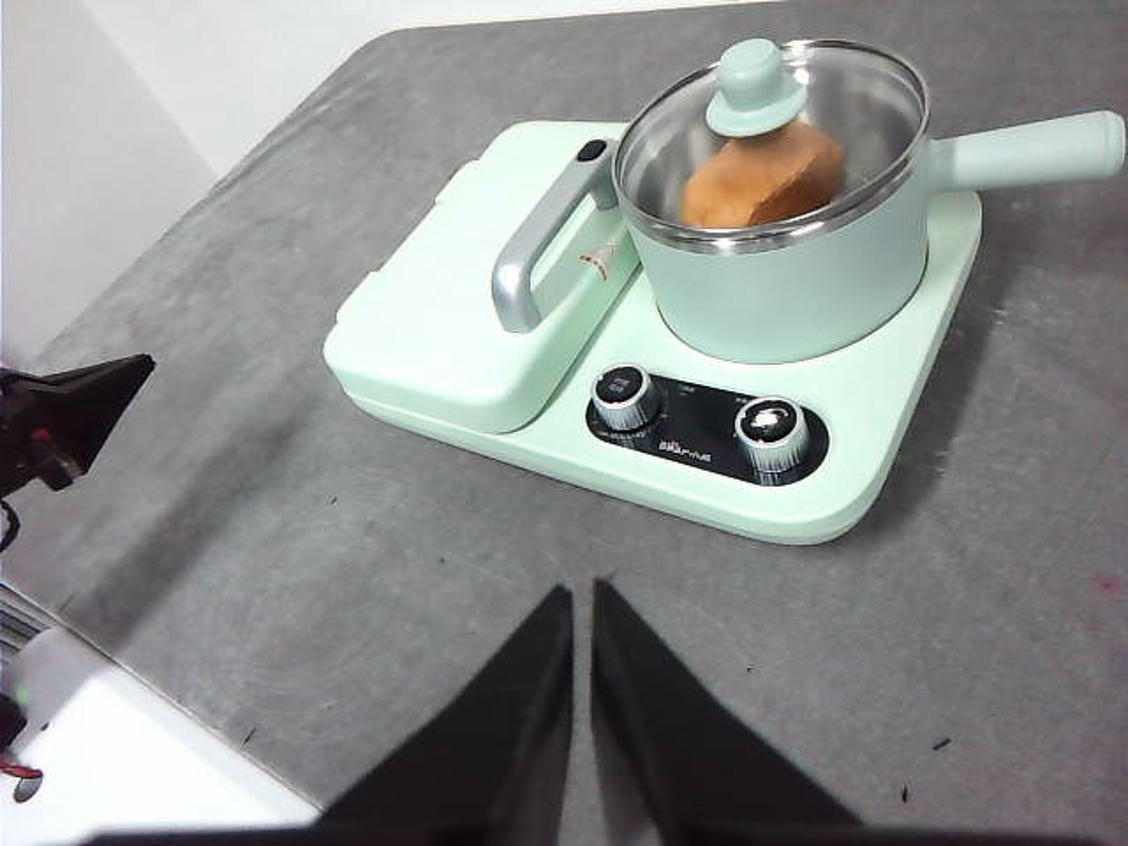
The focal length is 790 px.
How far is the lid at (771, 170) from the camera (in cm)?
37.3
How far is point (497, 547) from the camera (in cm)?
48.0
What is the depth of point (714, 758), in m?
0.075
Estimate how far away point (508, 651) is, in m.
0.099
